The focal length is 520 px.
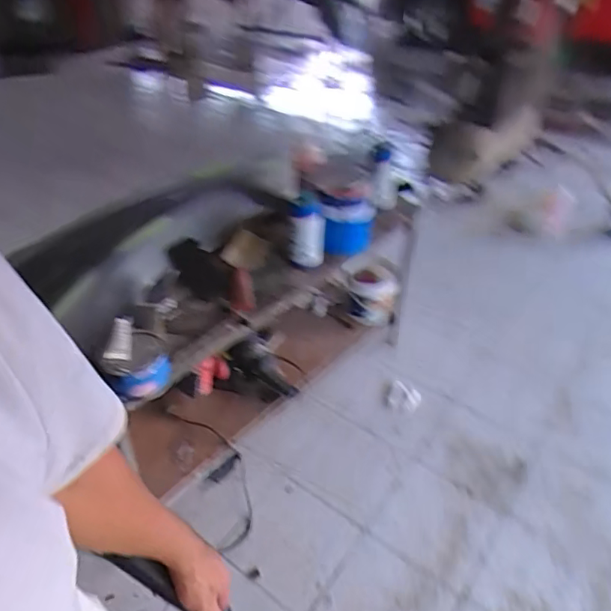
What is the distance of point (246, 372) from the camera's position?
1.65 m

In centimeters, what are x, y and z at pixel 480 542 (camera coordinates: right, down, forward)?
(49.0, 66.4, 145.4)

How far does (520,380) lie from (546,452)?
31.8cm

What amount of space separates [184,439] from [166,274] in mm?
515

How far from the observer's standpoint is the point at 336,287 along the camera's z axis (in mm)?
1845

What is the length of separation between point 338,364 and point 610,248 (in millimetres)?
1661

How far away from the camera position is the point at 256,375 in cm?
164.0

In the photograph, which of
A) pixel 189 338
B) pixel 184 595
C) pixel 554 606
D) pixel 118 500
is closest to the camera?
pixel 118 500

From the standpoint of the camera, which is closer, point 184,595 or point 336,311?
point 184,595

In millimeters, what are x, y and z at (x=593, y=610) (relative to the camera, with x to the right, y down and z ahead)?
(723, 766, 1303)

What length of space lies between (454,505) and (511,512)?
15.8 cm

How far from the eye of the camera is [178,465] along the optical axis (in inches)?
56.61

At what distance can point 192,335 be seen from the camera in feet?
3.93

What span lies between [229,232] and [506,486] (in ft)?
3.69

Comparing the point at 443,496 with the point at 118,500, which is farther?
the point at 443,496

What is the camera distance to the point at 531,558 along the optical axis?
1408 millimetres

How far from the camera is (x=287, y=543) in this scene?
1434 millimetres

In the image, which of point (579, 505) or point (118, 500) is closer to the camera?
point (118, 500)

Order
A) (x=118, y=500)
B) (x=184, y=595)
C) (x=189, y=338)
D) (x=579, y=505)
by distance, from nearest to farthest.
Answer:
(x=118, y=500), (x=184, y=595), (x=189, y=338), (x=579, y=505)

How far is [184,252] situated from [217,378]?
1.631 feet

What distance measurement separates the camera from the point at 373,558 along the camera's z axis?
141.1cm

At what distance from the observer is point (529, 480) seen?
1594mm

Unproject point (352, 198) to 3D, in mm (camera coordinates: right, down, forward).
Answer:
(120, -275, 1329)
